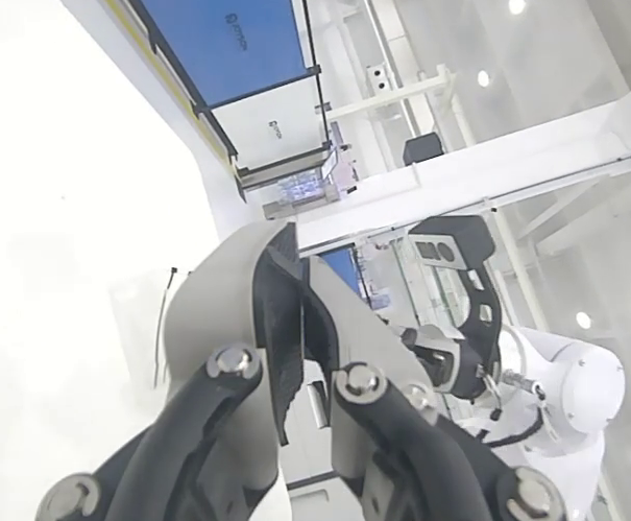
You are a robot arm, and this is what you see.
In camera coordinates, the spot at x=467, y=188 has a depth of 3.40 m.
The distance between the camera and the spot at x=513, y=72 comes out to 4.34 m.
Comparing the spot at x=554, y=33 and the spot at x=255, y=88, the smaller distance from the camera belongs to the spot at x=255, y=88.
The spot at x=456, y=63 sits 5.15 m from the camera.
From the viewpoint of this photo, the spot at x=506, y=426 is 0.40 m away.
